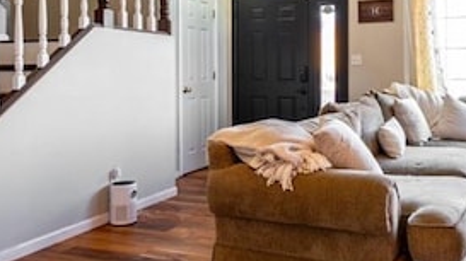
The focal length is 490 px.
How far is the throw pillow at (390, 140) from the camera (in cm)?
367.0
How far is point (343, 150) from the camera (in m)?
2.32
